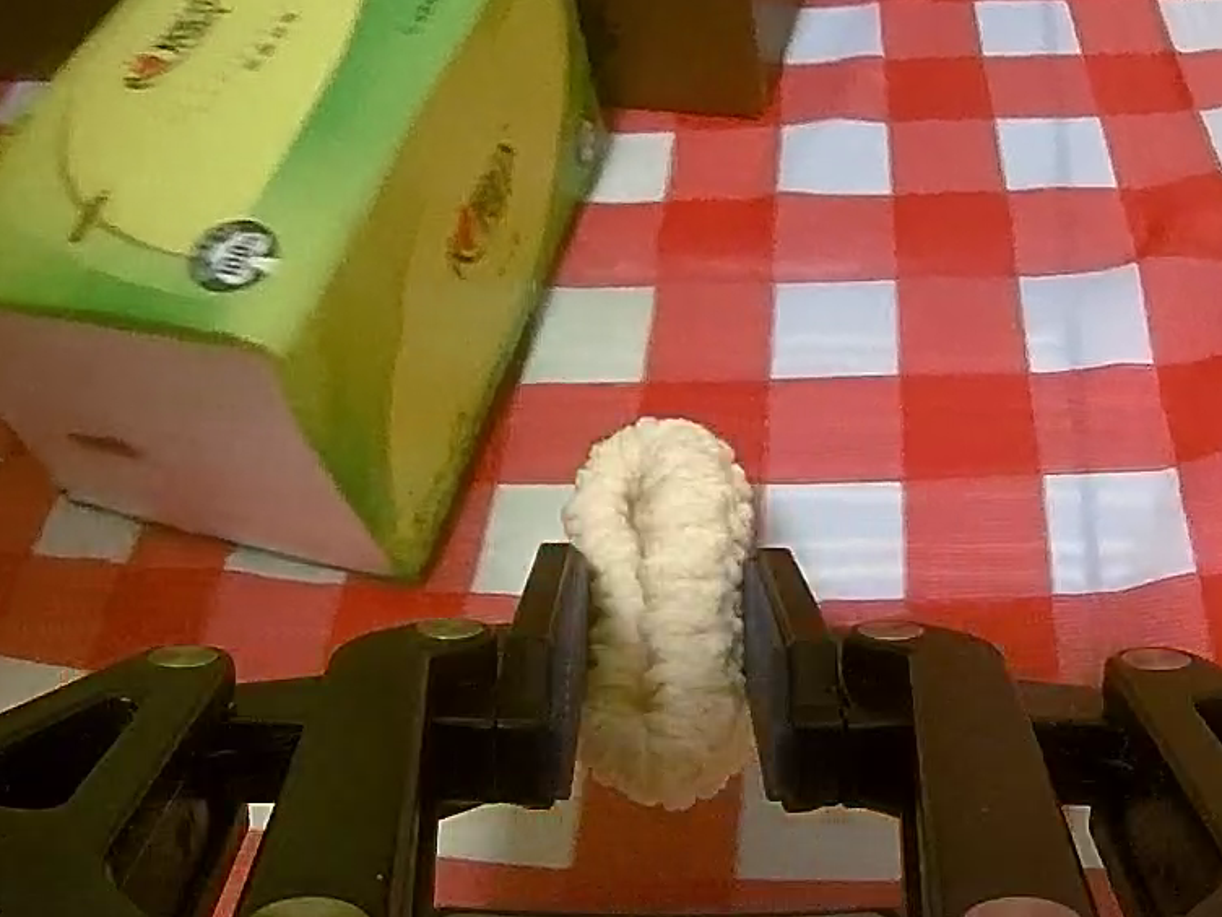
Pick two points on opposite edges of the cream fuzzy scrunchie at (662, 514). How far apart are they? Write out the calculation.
Real span: about 5.0 cm
Opposite edges: (658, 420), (658, 805)
Span in the image = 805 - 420 = 385 px
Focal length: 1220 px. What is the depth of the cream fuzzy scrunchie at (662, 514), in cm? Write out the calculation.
Distance from the camera = focal length * real span / span in the image = 1220 * 5.0 / 385 = 15.8 cm
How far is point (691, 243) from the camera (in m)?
0.292
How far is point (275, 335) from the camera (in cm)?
18.1
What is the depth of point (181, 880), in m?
0.077
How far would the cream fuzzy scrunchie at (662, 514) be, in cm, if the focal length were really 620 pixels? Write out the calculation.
Distance from the camera = focal length * real span / span in the image = 620 * 5.0 / 385 = 8.1 cm
